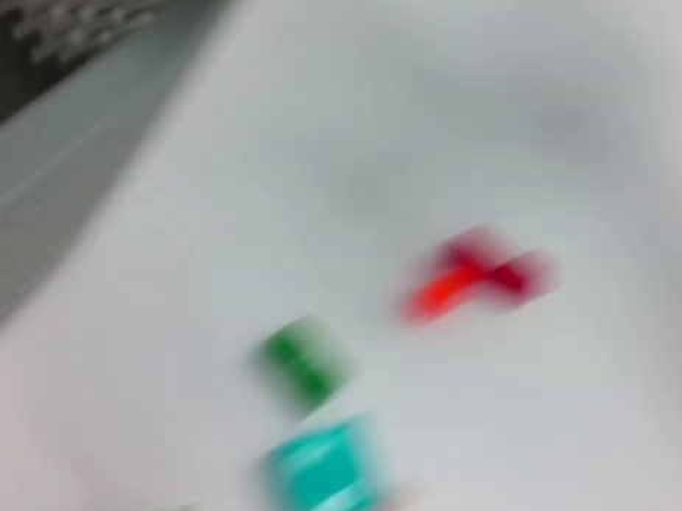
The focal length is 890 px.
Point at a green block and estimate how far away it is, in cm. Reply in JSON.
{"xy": [296, 352], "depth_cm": 34.6}
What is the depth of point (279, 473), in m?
0.32
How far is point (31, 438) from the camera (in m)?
0.29
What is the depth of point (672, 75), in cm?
57.2
